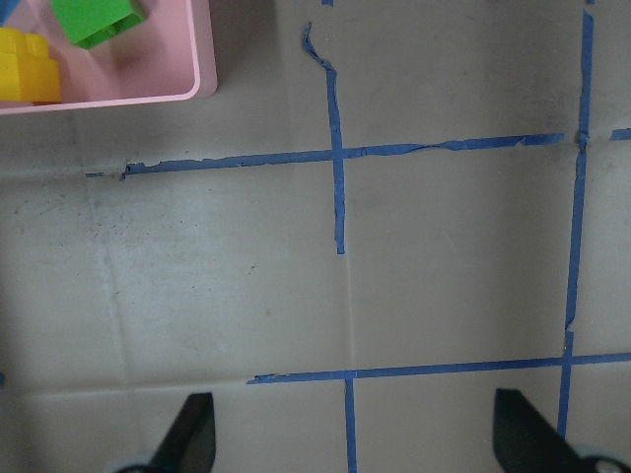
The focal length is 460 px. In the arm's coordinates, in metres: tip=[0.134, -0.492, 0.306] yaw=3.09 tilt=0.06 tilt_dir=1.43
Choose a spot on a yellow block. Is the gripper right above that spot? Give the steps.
Yellow block: pixel (30, 74)
Where the gripper would land: (331, 240)
Error right in the image ≈ -0.255 m
Error up in the image ≈ 0.159 m
Image right, in the arm's axes = (cos(yaw), sin(yaw)) = (cos(3.09), sin(3.09)) = (-0.999, 0.052)
Image up, in the arm's axes = (-sin(yaw), cos(yaw)) = (-0.052, -0.999)
Move = error right × image right + error up × image up = -0.255 × (-0.999, 0.052) + 0.159 × (-0.052, -0.999) = (0.246, -0.172) m
New position = tip + move = (0.134, -0.492) + (0.246, -0.172) = (0.380, -0.664) m
Distance to move = √(0.246² + (-0.172)²) = 0.300 m
Lined up (within 0.02 m)? 0.300 ≥ 0.02, so no
